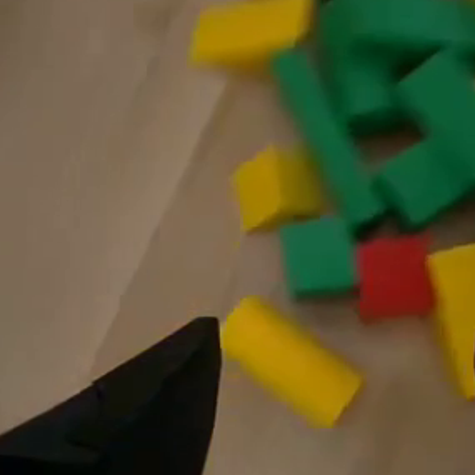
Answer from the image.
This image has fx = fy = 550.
Question: Suppose someone pokes the green block at pixel 317,240 so it slides left in the picture; does it go toward the centre or away from the centre of the frame?
Answer: toward the centre

Question: Starting from the middle of the photo, should the arm slide right or left to touch the green block at pixel 317,240?
Answer: right

